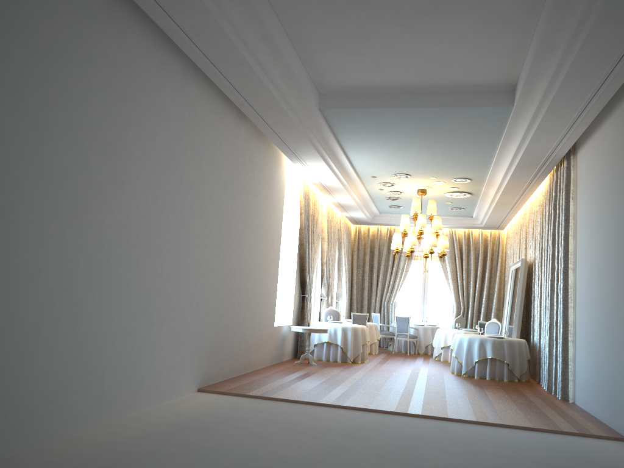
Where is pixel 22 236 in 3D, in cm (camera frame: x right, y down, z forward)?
(-227, 2, 423)

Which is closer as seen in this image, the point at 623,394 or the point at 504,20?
the point at 504,20

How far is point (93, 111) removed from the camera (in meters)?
5.03

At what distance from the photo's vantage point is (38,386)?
4.48 m

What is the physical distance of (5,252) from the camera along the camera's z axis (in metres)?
4.07

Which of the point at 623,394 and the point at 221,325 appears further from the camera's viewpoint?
the point at 221,325

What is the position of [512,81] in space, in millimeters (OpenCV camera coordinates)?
(2808, -2132, 7579)

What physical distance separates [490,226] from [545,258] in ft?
20.5

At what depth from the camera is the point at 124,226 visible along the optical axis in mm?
5585

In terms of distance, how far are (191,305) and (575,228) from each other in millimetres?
6389

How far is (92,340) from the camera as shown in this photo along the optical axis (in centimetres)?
515

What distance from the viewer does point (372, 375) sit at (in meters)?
10.4

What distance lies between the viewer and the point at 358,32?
6517 mm

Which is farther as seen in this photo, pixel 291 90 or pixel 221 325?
pixel 221 325

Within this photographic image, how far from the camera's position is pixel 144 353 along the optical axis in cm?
607

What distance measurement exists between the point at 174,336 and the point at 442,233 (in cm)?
1288

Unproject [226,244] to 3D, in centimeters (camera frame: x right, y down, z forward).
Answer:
(-131, 16, 828)

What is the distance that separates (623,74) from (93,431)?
666cm

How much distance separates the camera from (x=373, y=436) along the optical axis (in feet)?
18.5

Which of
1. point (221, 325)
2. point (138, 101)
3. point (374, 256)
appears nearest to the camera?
point (138, 101)

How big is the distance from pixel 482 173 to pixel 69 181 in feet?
30.0

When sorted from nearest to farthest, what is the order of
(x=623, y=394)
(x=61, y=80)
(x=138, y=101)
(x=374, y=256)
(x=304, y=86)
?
(x=61, y=80), (x=138, y=101), (x=623, y=394), (x=304, y=86), (x=374, y=256)

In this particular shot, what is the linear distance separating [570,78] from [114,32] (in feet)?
16.4
